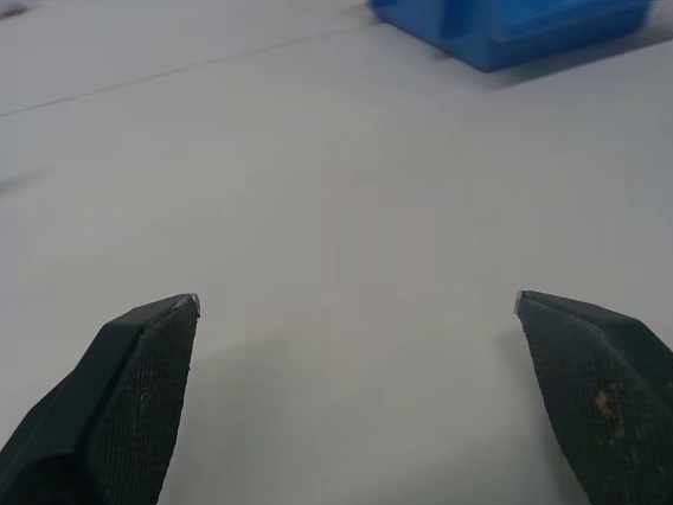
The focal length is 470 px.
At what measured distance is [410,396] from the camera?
10.8cm

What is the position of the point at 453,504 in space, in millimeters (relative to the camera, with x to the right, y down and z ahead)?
(23, 49, 89)

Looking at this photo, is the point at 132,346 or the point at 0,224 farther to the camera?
the point at 0,224

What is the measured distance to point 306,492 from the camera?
93 millimetres

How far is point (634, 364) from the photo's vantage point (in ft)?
0.218

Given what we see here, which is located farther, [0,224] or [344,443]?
[0,224]

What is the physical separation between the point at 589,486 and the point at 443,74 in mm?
216

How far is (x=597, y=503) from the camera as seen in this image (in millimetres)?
72

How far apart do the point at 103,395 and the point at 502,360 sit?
87mm

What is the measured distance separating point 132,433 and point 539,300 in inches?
3.07

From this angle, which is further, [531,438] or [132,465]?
[531,438]

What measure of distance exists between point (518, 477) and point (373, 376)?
1.46 inches

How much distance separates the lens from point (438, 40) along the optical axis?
252 millimetres

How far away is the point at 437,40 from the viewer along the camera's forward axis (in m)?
0.255

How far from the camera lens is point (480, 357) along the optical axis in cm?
11.2

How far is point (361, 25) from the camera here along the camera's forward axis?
0.325 meters

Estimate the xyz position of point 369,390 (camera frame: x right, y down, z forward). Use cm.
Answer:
(0.8, 3.3, 11.0)

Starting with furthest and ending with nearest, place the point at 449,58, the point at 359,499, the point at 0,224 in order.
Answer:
the point at 449,58
the point at 0,224
the point at 359,499

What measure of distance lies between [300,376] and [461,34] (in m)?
0.203

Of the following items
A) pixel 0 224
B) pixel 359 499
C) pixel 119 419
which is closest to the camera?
pixel 119 419

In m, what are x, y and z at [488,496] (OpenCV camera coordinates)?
(0.029, 0.047, 0.089)

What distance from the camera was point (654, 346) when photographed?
0.229 feet

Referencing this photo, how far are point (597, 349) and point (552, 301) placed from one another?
0.061 feet
